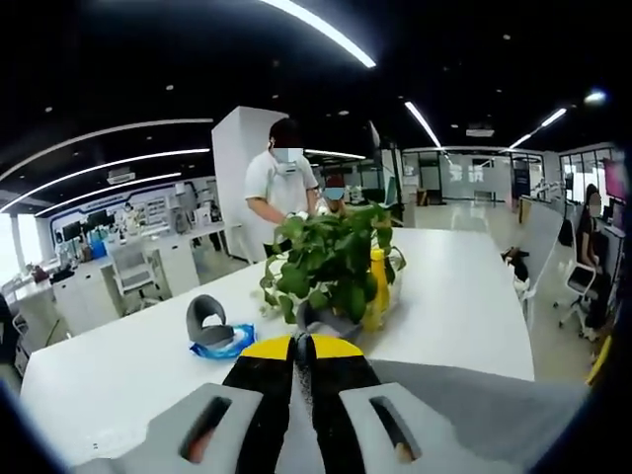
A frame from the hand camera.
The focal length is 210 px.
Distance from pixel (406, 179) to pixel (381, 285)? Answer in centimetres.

686.1cm.

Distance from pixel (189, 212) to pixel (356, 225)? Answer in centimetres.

340.4cm.

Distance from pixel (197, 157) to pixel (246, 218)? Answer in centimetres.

348.3cm.

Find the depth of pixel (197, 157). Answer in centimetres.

490.2cm.

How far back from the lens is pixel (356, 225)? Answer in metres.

0.479m.

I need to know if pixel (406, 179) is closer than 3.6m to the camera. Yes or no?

No.

